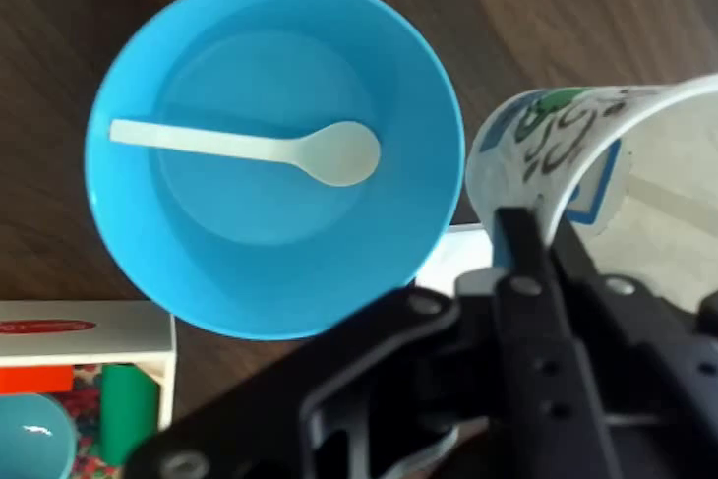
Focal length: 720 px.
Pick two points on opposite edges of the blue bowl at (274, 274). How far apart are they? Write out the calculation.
Real size ≈ 17.4 cm
Edges: (106, 247), (438, 58)
Size in pixels = √((438 − 106)² + (247 − 58)²) = 382 px
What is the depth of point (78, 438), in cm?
39.2
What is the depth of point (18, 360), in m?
0.329
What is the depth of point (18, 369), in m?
0.357
